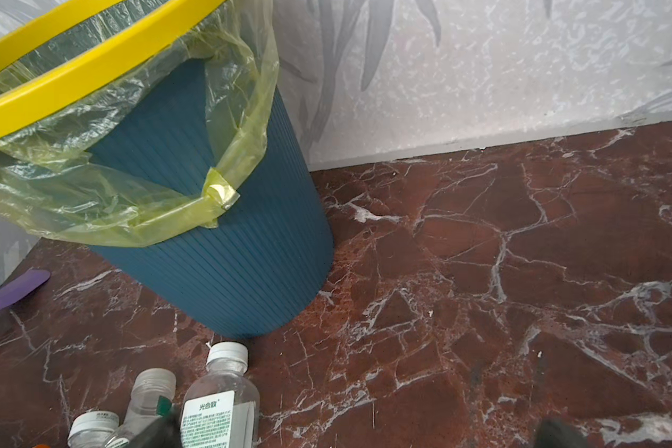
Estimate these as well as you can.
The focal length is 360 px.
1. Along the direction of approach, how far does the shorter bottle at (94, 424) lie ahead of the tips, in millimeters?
Around 175 mm forward.
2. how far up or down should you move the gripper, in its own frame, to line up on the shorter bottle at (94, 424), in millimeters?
You'd move 232 mm down.
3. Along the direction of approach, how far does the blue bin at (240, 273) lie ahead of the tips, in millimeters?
Around 223 mm forward.
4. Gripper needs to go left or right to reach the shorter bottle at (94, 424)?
Confirmed: left.
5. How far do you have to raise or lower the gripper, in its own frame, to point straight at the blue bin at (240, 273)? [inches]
It's 3.9 in down in the gripper's frame.
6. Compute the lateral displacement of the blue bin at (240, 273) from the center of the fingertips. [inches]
Around 4.0 in to the left.
